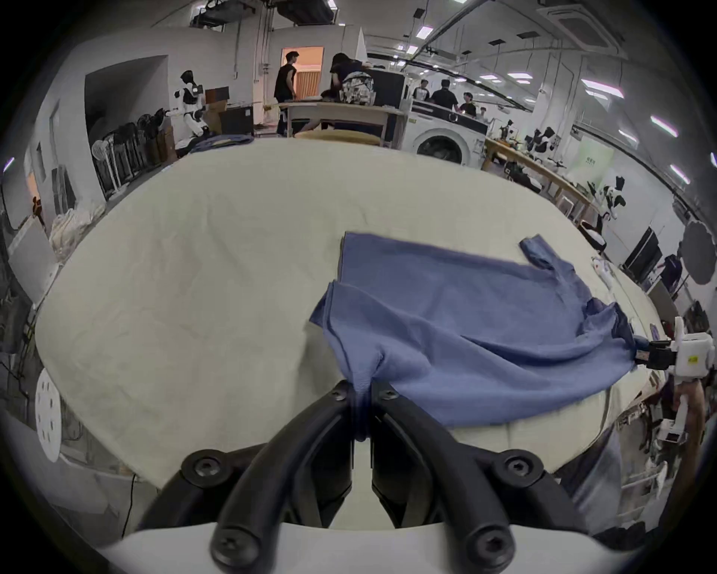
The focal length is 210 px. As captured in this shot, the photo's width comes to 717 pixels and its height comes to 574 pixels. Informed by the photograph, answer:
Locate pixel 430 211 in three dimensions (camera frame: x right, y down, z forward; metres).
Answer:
(0.163, -0.174, 0.447)

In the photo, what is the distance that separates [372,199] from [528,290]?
1.159 ft

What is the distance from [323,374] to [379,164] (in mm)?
669

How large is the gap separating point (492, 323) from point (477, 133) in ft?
5.155

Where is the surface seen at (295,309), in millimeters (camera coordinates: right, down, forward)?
(-73, 25, 237)

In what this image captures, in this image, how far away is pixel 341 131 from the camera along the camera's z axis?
5.483ft

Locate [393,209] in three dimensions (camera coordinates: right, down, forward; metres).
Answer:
(0.073, -0.164, 0.423)

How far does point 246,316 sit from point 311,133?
6.438ft

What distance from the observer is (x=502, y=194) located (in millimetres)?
693

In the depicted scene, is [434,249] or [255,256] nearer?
[255,256]

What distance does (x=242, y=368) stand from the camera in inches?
7.22

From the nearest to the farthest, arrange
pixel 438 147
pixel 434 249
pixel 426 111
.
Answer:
pixel 434 249 < pixel 426 111 < pixel 438 147

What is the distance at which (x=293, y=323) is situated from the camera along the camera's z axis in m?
0.226

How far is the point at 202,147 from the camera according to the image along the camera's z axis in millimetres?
606

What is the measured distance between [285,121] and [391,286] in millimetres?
1837

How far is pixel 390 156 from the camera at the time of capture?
28.91 inches

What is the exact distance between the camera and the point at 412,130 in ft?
3.800

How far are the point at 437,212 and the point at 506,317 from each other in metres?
0.308

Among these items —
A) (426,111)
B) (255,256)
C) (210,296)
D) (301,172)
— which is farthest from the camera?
(426,111)

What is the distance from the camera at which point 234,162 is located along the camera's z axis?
1.701 ft

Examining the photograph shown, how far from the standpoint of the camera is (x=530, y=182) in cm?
290.9

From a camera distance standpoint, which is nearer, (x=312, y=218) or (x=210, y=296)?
(x=210, y=296)

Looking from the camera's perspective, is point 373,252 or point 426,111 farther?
point 426,111
